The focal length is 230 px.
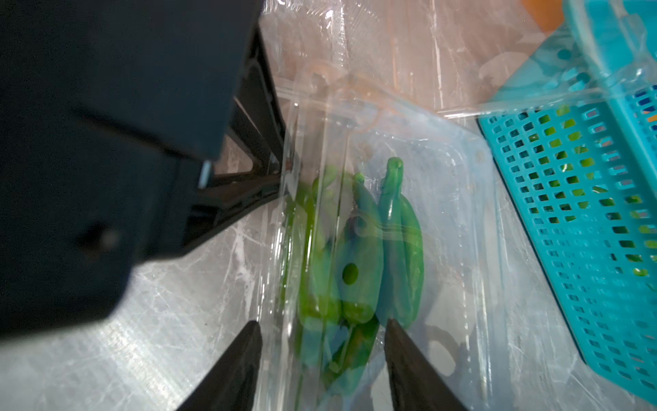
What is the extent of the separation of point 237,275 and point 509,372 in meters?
0.250

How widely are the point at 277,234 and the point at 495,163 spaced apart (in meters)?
0.253

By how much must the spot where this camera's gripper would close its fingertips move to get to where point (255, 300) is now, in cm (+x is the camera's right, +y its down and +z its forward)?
(-4.5, 1.1, 5.9)

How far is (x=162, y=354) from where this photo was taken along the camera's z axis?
13.3cm

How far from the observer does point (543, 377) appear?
0.218m

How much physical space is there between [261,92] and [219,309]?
127 mm

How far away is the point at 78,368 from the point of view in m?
0.121

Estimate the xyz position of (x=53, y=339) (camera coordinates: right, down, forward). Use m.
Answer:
(-0.140, 0.067, 0.120)

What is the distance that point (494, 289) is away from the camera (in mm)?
221

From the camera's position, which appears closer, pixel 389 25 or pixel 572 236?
pixel 572 236

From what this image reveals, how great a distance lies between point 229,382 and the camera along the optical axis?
0.066 m

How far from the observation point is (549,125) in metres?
0.196

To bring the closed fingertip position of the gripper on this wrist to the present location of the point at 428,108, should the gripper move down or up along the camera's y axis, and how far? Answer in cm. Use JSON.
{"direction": "up", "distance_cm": 14.3}

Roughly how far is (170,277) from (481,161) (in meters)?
0.301

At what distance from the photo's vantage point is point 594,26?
15.3cm

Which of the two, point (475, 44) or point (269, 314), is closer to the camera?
point (269, 314)

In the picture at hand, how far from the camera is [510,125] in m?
0.230

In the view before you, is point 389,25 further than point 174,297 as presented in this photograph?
Yes

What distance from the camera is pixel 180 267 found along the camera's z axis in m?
0.144

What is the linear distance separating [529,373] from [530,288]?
7.3 centimetres

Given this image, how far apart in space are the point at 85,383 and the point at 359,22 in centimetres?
33.2

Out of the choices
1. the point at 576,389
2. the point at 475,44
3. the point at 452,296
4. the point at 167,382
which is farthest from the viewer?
the point at 475,44

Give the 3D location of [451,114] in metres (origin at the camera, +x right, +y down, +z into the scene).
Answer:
(0.142, -0.089, 0.253)

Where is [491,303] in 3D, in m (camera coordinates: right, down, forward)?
(0.159, 0.089, 0.217)

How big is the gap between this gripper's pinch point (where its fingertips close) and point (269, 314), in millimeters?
72

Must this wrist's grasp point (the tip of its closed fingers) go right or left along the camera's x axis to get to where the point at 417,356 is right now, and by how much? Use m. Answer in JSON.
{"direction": "right", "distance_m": 0.030}

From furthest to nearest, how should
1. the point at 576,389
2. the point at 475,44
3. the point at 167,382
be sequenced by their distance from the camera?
the point at 475,44 > the point at 576,389 > the point at 167,382
